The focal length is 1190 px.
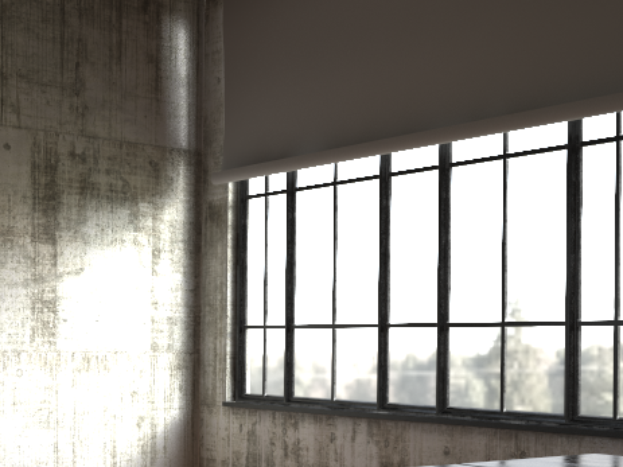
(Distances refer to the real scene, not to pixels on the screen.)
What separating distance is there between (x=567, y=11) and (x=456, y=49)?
0.92 metres

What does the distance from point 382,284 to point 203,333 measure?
224 cm

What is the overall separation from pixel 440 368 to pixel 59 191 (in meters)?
3.41

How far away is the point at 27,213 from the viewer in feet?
30.0

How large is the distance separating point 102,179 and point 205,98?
3.82ft

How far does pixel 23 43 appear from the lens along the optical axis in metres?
9.24

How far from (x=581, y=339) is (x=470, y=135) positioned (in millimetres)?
1443

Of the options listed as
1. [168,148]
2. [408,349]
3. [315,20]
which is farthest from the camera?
[168,148]

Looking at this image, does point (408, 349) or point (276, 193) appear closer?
point (408, 349)

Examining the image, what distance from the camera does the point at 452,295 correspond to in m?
7.65

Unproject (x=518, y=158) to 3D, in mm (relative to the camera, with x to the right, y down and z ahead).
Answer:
(1265, -461, 7263)

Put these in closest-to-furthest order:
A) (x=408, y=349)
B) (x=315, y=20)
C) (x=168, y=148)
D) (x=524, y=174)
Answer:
1. (x=524, y=174)
2. (x=408, y=349)
3. (x=315, y=20)
4. (x=168, y=148)

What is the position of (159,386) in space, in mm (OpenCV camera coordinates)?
(-1219, 1237, 9673)

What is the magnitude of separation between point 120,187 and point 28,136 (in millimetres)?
810

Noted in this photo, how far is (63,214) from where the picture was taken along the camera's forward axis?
9.31 meters

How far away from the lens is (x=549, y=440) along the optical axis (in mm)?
6743

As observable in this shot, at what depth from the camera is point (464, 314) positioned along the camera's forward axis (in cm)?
754

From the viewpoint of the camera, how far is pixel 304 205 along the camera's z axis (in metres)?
9.04

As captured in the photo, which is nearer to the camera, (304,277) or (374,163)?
(374,163)

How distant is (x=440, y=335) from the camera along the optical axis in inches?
302

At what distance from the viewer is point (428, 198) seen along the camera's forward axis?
791 centimetres

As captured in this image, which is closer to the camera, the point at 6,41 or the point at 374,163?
the point at 374,163

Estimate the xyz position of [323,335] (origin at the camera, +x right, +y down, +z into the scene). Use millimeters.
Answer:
(89, 750, 8740)
